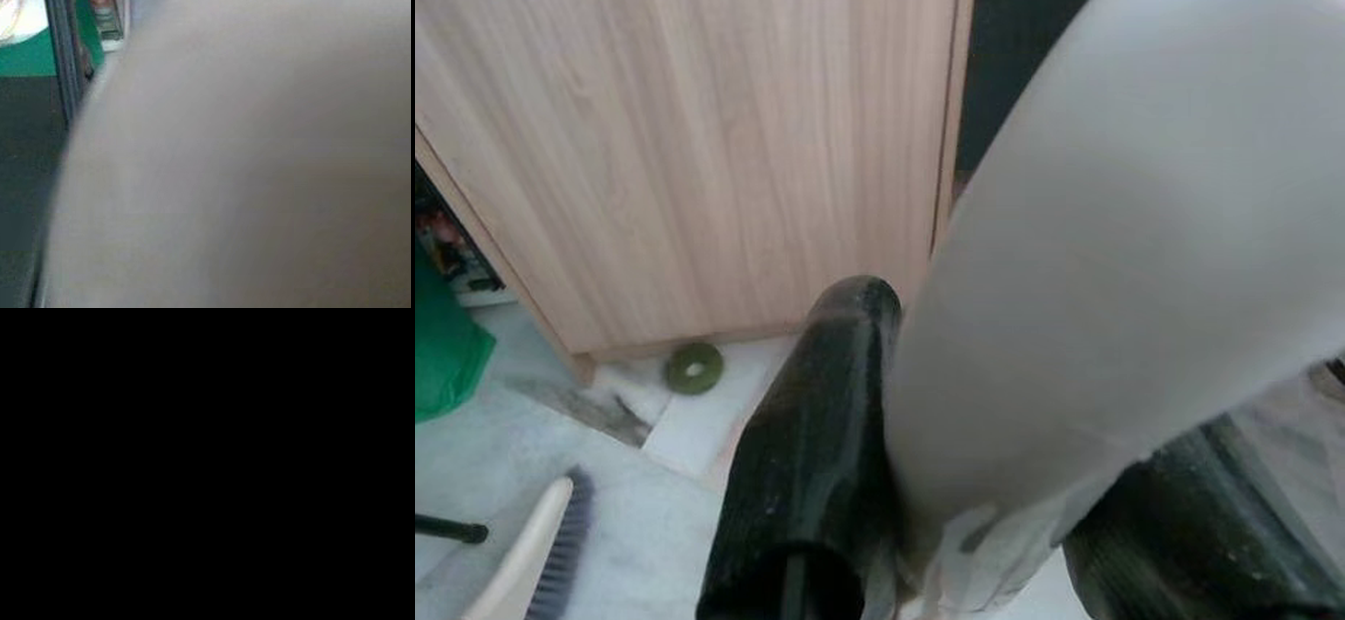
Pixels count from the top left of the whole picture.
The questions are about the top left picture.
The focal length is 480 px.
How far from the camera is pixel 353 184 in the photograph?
0.13 metres

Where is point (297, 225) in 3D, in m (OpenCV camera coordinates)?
(0.026, 0.020, 0.133)

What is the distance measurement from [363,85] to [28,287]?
1.022ft

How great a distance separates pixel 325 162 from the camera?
0.448 ft

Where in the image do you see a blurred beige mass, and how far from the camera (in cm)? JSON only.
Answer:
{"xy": [336, 166], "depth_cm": 13.4}

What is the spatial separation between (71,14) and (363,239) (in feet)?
1.03

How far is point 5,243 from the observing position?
392 millimetres

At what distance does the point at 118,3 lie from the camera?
118.7cm

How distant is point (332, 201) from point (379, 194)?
0.041 feet

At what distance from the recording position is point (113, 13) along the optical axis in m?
1.05

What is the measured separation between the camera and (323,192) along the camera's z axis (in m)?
0.13

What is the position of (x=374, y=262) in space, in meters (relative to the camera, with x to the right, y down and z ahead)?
(0.042, 0.027, 0.117)

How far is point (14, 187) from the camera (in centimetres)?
42.6

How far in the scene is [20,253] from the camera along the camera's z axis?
0.39 metres
